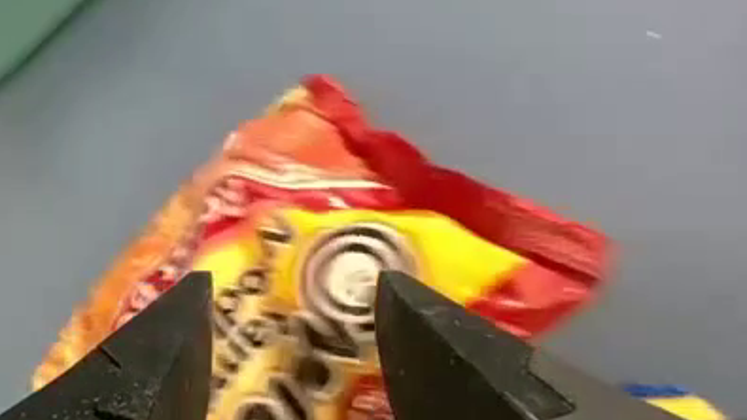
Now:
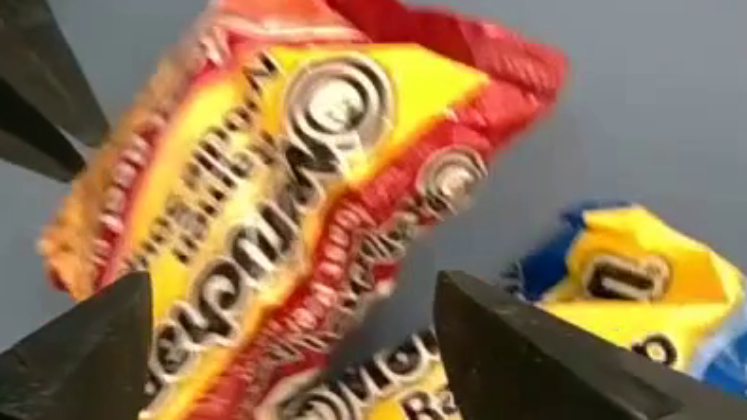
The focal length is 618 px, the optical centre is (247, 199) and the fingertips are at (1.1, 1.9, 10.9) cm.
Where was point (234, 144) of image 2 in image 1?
[248, 308]
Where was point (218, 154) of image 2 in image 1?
[230, 319]
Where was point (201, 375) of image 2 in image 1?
out of view
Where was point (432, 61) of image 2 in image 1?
[462, 238]
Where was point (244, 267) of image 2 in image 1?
out of view
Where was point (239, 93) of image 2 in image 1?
[253, 254]
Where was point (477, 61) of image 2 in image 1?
[513, 241]
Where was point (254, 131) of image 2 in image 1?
[270, 295]
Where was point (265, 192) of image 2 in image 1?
[280, 365]
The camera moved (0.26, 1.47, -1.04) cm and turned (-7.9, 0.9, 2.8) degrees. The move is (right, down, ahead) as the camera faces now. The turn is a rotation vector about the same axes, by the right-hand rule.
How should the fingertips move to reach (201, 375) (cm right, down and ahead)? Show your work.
Match in image 1: out of view, so can't triangulate
Depth ≈ 13.7 cm
Right of the camera = (x − centre x) × depth ÷ focal length = (201 − 247) × 13.7 ÷ 618 = -1.0 cm
Down from the camera = (y − centre y) × depth ÷ focal length = (375 − 199) × 13.7 ÷ 618 = 3.9 cm
Offset = (right, down, depth) − fingertips = (-1.0, 3.9, 13.7) − (1.1, 1.9, 10.9) = (-2.1, 2.0, 2.8) cm
Would closing now pinch that exact spot? no
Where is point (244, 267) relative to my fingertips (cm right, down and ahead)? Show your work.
Match in image 1: out of view, so can't triangulate
Depth ≈ 13.5 cm
Right of the camera = (x − centre x) × depth ÷ focal length = (244 − 247) × 13.5 ÷ 618 = -0.1 cm
Down from the camera = (y − centre y) × depth ÷ focal length = (267 − 199) × 13.5 ÷ 618 = 1.5 cm
Offset = (right, down, depth) − fingertips = (-0.1, 1.5, 13.5) − (1.1, 1.9, 10.9) = (-1.2, -0.4, 2.6) cm
Would closing now pinch that exact spot? no
